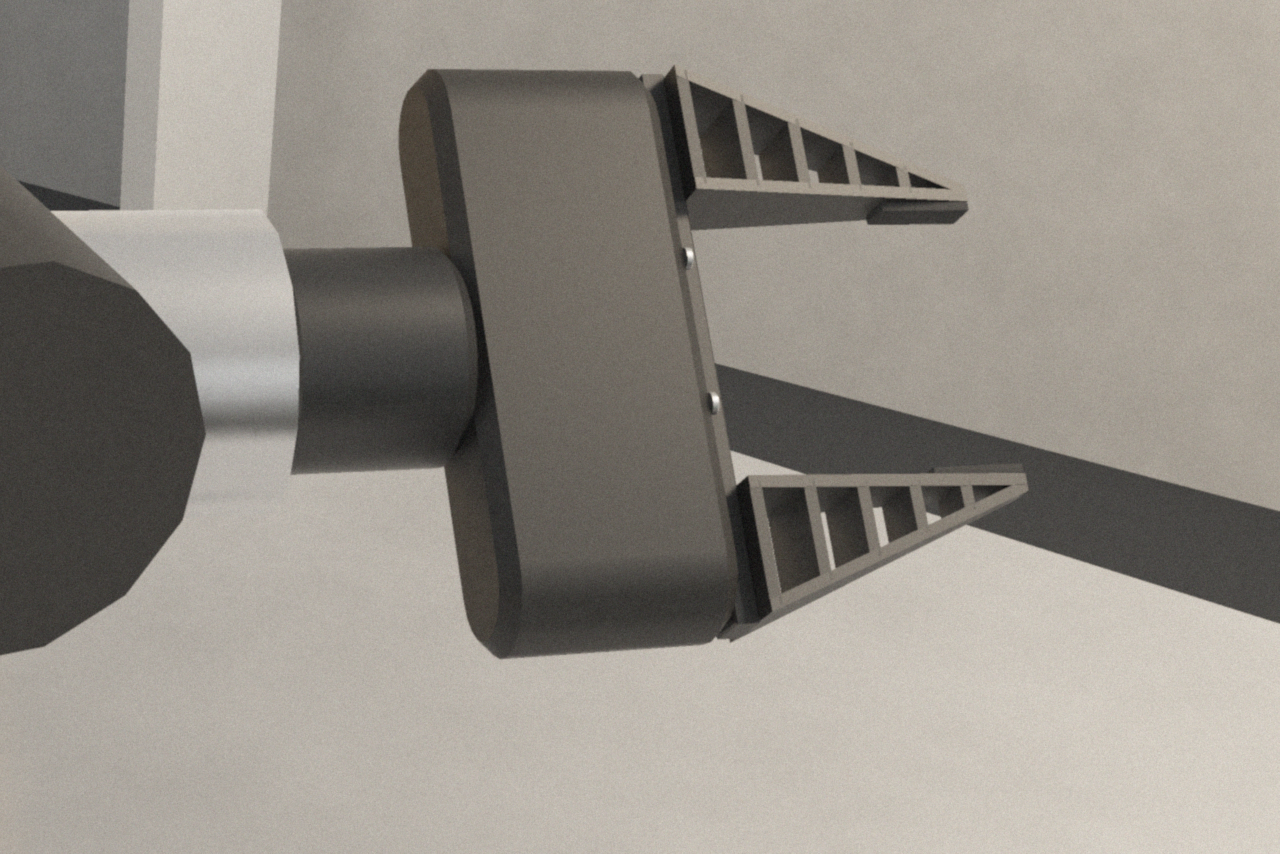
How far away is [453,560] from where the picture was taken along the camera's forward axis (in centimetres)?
97.9

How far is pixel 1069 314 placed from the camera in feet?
8.575

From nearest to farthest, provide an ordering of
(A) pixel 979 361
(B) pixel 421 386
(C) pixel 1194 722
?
(B) pixel 421 386
(C) pixel 1194 722
(A) pixel 979 361

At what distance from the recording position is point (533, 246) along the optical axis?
60.9 centimetres

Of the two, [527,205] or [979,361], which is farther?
[979,361]

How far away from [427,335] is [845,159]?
0.401ft

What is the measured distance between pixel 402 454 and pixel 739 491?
7.5cm

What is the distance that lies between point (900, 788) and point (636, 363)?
309mm

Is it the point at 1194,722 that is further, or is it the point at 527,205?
the point at 1194,722

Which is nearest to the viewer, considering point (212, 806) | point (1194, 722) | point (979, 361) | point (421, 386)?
point (421, 386)

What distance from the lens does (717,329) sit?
2.751m

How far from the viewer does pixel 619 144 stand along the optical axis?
2.049ft

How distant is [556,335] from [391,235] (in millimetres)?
2261

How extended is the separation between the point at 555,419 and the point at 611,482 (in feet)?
0.058

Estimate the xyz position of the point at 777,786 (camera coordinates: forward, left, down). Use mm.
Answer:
(870, -42, 110)

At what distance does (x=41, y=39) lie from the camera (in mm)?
2913

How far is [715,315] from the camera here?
274.6 cm

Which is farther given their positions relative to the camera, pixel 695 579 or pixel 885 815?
pixel 885 815

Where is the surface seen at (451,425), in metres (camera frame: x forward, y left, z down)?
(0.591, 0.039, 0.000)

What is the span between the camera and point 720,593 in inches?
23.57

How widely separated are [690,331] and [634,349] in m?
0.015

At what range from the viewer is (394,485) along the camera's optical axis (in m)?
1.026

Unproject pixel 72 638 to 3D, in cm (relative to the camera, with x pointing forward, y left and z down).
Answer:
(90.1, 18.0, 6.7)
